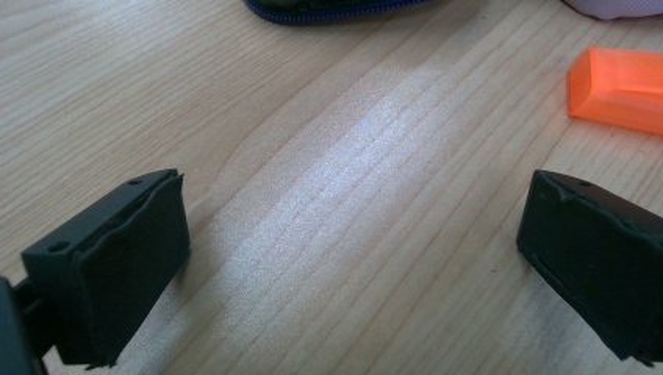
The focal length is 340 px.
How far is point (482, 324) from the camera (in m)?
0.09
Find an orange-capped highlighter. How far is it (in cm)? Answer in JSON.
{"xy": [613, 75], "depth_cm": 10.4}
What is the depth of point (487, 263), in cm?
9.5
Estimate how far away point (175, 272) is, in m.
0.09
